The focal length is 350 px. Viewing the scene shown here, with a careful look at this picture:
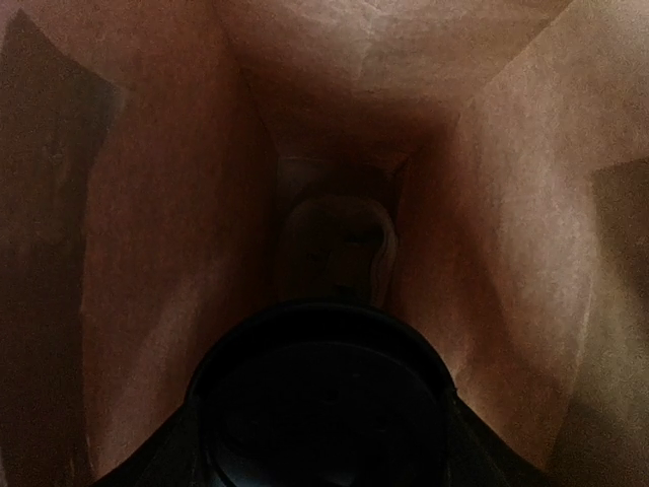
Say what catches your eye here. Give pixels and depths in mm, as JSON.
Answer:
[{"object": "black lid", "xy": [319, 390], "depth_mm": 90}]

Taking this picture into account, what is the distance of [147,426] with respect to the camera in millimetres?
100

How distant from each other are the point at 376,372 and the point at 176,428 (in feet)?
0.180

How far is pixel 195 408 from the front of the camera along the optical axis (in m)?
0.085

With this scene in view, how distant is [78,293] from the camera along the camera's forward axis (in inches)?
2.94

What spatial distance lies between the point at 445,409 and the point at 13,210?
0.383 ft

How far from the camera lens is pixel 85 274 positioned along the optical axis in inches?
3.05

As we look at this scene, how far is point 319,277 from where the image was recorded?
251mm

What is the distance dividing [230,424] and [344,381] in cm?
3.4

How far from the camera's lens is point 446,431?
3.14 inches

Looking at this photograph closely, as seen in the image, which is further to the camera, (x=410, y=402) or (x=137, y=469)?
(x=410, y=402)

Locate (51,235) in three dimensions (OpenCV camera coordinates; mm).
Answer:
(-62, -1, 66)

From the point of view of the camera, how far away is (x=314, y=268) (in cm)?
25.1

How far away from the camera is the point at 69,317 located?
71 millimetres

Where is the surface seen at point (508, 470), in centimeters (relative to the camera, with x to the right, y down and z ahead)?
(4.0, 4.7, 5.4)
